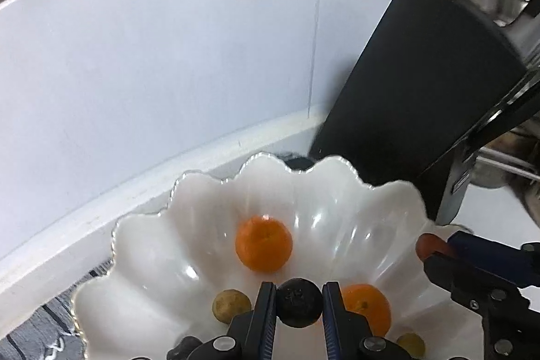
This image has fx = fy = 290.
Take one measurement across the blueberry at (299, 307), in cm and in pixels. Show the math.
Physical size ≈ 2.2 cm
Endpoints: (299, 278), (299, 328)
Apparent size = 328 − 278 = 50 px
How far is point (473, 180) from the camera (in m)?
0.336
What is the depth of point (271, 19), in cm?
20.9
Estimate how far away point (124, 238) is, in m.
0.172
